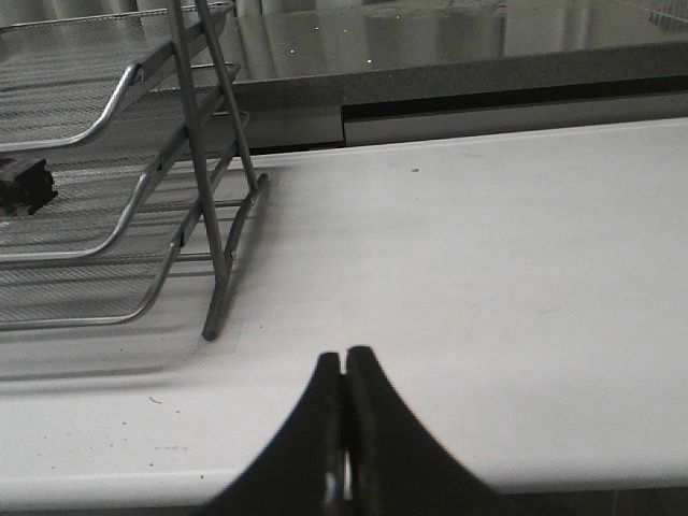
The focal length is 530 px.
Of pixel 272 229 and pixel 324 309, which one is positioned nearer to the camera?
pixel 324 309

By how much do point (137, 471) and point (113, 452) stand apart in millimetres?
23

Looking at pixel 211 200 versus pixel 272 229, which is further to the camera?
pixel 272 229

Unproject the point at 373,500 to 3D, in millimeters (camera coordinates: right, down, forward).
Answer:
(4, 30, 62)

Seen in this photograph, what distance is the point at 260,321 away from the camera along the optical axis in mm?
401

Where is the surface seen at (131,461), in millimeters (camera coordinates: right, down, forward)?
(-120, 124, 306)

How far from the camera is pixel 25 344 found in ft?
1.33

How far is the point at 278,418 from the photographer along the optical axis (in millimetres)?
322

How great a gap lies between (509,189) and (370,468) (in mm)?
512

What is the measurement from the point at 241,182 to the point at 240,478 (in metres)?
0.55

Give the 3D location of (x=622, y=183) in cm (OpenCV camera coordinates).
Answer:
(28.3, -6.2, 53.6)

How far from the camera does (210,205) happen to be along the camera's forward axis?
1.355ft

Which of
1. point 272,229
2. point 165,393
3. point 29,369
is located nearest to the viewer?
point 165,393

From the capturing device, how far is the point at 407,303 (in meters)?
0.40

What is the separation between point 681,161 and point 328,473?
62.4cm

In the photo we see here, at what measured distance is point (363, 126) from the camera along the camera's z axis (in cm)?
67.3

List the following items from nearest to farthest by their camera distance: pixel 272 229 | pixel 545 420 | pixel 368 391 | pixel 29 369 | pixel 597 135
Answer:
pixel 368 391
pixel 545 420
pixel 29 369
pixel 272 229
pixel 597 135

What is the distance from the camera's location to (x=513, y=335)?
363 mm

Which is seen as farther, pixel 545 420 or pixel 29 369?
pixel 29 369

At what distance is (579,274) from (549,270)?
2.2cm

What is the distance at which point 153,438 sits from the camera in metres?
0.32

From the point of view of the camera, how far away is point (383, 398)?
0.09m

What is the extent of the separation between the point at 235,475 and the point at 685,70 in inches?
25.56
